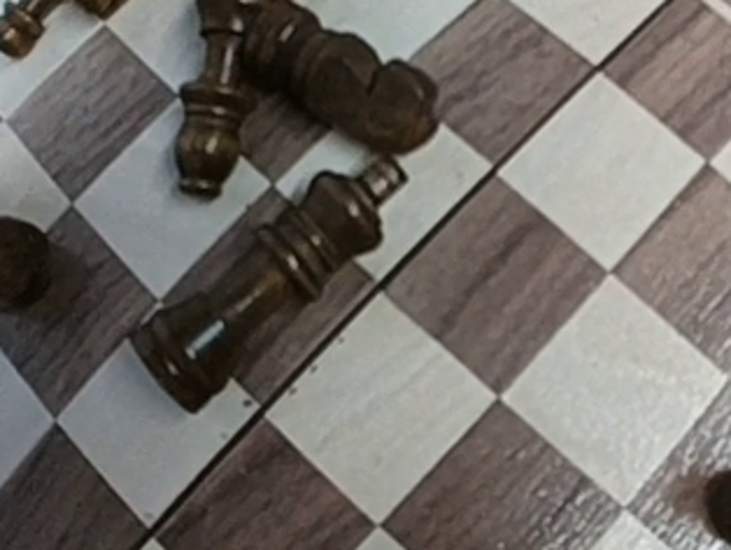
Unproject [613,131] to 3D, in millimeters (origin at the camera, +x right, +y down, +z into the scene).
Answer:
(47, -28, 144)

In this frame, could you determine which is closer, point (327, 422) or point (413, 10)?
point (327, 422)

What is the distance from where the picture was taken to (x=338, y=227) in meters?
0.131

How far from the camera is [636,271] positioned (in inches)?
5.37

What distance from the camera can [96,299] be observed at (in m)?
0.147

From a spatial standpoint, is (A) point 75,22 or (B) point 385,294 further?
(A) point 75,22

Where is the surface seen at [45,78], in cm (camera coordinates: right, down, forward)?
(-7.3, -4.3, 16.3)

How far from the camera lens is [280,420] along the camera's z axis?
137 millimetres

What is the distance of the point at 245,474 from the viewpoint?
0.135 meters

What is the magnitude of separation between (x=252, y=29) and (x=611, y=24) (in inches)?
2.84

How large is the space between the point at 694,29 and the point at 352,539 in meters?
0.121

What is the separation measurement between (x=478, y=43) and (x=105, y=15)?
8.4 centimetres

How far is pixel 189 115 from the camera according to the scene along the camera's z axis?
0.469ft

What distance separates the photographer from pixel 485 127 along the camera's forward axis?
14.7cm

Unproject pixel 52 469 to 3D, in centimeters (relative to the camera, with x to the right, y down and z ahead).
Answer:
(-6.1, 3.6, 14.0)

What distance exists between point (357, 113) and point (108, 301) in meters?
0.059

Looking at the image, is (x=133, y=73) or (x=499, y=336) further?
(x=133, y=73)

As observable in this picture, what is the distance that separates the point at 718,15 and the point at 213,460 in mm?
135

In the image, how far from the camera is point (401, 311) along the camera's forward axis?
139mm

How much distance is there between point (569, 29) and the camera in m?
0.151

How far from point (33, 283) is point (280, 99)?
0.195 ft
